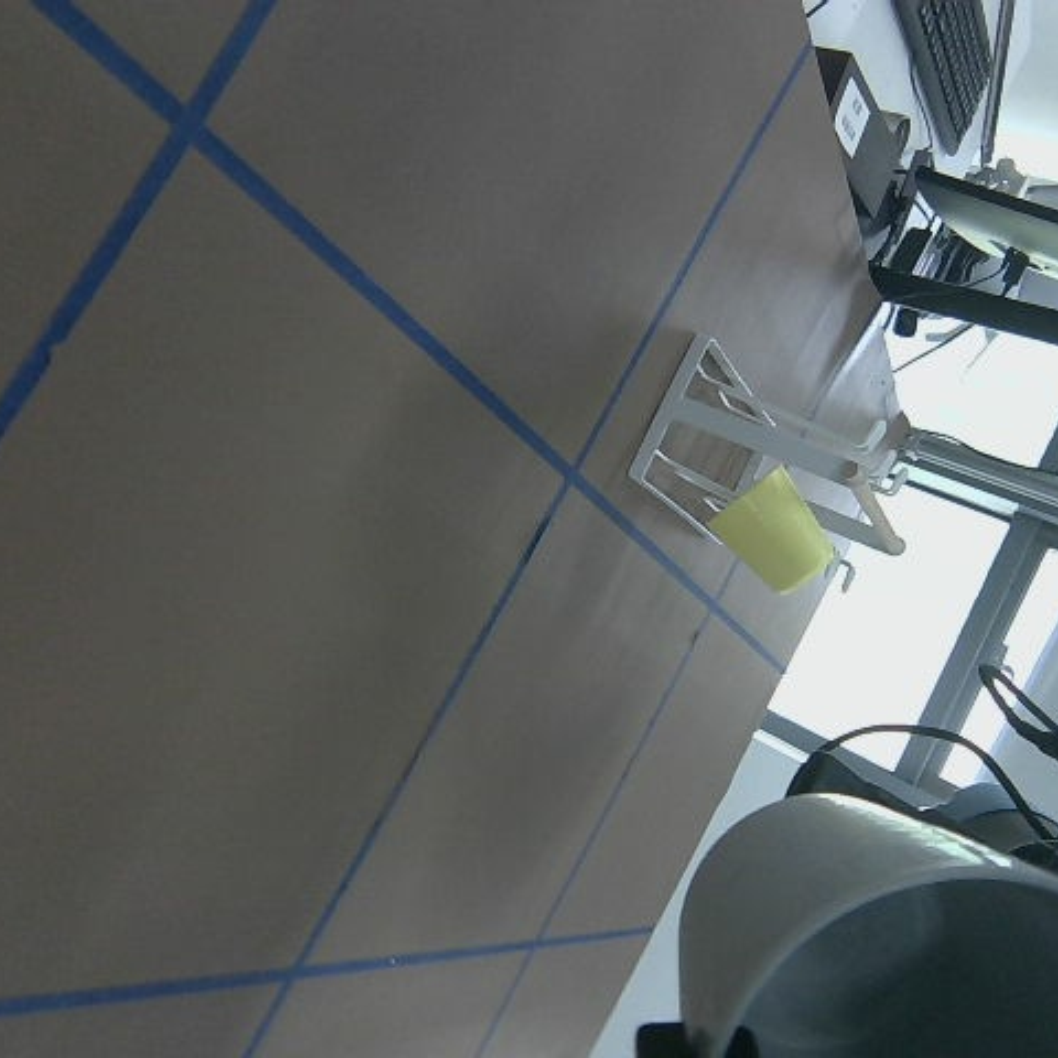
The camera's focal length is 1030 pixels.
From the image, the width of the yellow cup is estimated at 6.2 cm.
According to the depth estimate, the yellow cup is 77.4 cm from the camera.
